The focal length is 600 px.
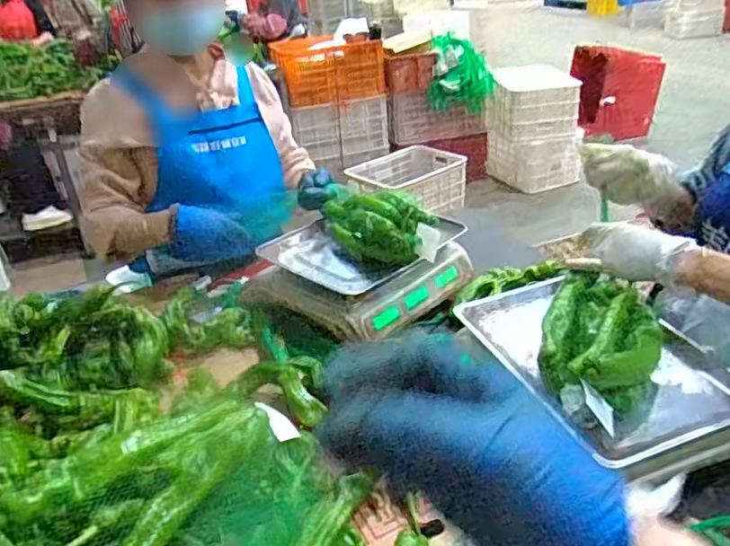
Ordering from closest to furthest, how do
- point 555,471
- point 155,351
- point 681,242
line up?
point 555,471, point 681,242, point 155,351

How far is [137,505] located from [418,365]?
46.3 cm

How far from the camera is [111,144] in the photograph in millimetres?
1122

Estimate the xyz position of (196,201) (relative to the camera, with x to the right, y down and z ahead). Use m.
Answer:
(-0.330, -0.140, 1.181)

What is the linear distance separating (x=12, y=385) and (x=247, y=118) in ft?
2.18

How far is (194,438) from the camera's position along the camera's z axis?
0.64 m

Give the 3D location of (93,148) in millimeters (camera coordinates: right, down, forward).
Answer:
(-505, -231, 1120)

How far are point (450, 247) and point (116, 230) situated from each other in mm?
621

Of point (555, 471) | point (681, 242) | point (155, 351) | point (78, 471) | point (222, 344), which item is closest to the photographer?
point (555, 471)

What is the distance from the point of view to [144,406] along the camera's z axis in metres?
0.85

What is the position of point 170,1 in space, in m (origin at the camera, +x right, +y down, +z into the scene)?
(-0.349, -0.488, 1.083)

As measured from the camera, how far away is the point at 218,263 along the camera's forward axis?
1.26m

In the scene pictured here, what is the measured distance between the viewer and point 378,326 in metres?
0.96

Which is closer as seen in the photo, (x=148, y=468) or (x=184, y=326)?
(x=148, y=468)

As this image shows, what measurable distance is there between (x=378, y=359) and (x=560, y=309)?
0.57 meters

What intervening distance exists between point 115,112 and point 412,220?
605mm

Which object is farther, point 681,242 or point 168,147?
point 168,147

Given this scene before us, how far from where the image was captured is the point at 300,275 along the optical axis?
101.4 centimetres

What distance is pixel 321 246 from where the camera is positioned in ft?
3.53

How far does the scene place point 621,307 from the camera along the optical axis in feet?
2.52

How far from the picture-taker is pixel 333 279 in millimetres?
988

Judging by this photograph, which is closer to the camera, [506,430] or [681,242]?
[506,430]

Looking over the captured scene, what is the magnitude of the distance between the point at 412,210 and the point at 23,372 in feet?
2.12
